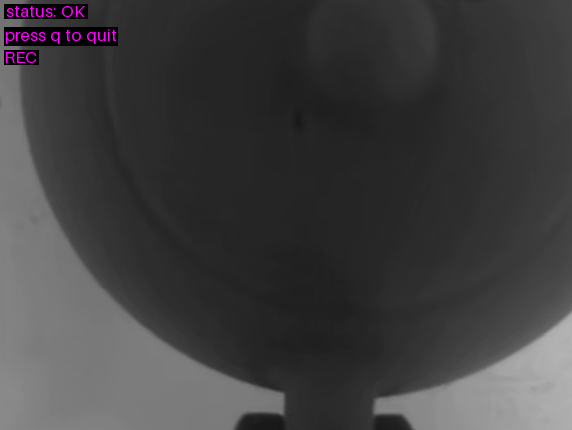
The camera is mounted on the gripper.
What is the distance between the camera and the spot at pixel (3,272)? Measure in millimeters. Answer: 151
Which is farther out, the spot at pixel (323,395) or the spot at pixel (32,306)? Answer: spot at pixel (32,306)
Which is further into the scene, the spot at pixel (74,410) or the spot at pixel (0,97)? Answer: spot at pixel (74,410)
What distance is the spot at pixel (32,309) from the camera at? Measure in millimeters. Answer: 154
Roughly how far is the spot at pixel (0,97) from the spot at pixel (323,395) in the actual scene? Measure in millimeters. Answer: 85
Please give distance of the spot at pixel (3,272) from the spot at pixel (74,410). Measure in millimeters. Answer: 37
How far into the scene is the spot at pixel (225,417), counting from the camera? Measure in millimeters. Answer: 164
